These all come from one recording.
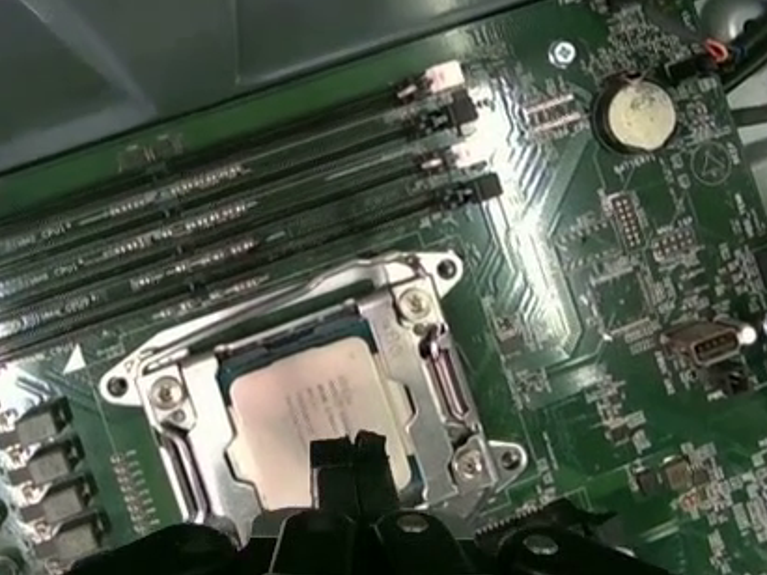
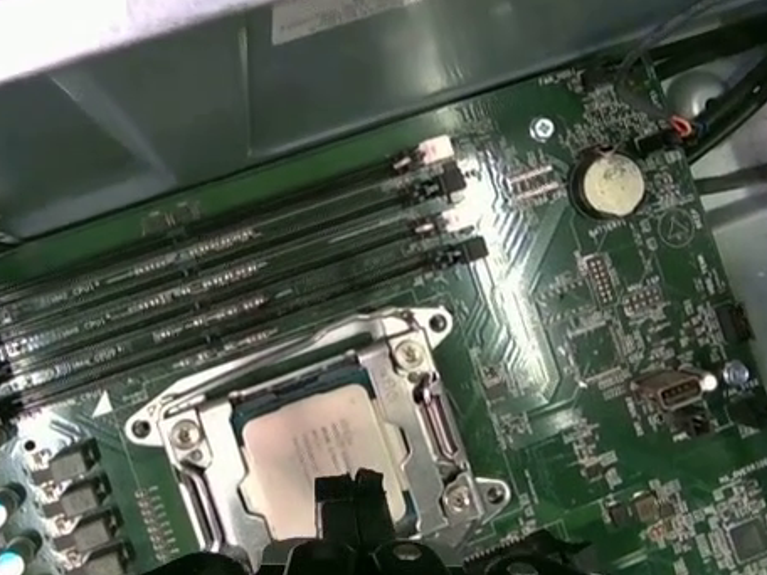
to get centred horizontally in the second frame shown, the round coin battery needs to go left.
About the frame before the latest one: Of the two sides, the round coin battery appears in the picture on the right.
